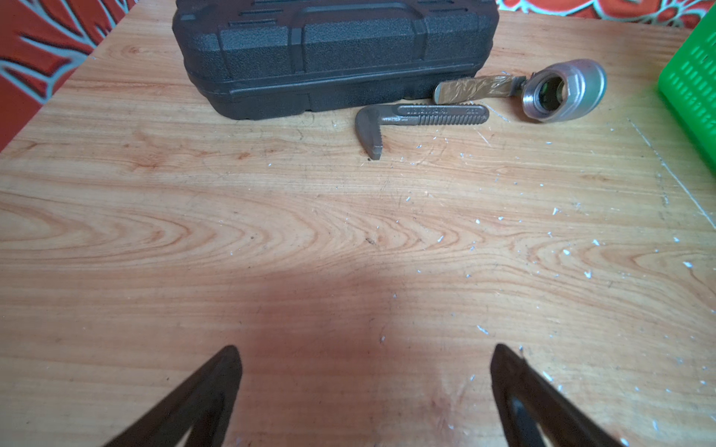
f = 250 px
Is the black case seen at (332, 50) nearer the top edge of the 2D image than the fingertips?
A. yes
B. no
A.
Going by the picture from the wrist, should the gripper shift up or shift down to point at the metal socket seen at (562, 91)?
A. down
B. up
B.
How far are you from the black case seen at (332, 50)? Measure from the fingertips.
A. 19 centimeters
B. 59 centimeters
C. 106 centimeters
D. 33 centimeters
A.
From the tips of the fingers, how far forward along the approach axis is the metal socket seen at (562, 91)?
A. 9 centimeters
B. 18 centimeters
B.
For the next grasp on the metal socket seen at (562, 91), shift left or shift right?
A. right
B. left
A.
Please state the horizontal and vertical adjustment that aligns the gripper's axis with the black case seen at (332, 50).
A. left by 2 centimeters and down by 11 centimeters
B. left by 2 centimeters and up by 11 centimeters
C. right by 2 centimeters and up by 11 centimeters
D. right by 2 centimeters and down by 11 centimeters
B.
